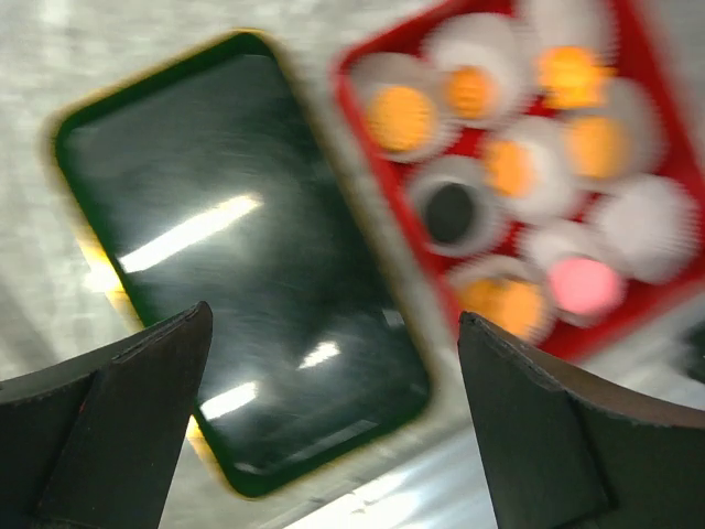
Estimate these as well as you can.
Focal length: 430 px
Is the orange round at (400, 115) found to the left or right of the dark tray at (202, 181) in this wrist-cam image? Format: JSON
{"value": "right"}
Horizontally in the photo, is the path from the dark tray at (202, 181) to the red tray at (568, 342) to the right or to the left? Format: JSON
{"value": "right"}
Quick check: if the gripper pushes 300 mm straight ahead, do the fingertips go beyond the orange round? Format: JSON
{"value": true}
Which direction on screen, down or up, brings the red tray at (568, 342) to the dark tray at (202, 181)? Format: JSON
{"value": "up"}
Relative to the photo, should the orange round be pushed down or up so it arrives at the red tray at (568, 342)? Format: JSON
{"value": "down"}
